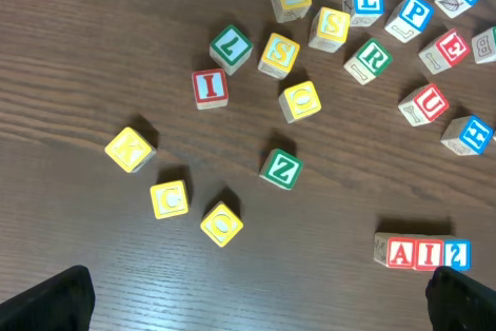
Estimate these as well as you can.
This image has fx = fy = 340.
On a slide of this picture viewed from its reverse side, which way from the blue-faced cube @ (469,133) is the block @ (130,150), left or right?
right
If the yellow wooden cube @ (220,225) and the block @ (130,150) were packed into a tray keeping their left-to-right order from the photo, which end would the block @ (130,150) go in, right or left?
left
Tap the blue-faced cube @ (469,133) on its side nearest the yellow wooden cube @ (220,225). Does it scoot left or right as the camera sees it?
right
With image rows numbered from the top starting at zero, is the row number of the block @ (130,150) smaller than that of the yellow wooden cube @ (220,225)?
yes
